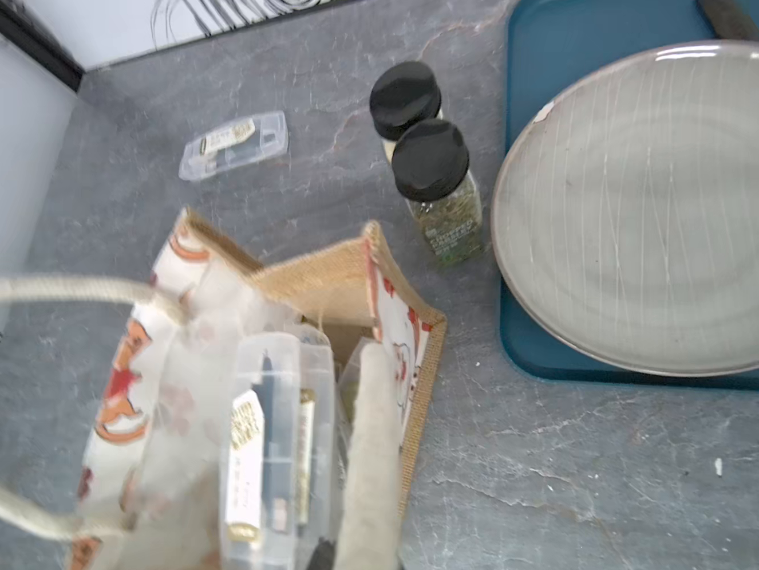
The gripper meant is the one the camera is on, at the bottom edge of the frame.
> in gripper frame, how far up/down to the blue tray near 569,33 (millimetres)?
154 millimetres up
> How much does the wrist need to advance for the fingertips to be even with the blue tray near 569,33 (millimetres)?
approx. 312 millimetres
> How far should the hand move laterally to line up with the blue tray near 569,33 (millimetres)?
168 millimetres to the right
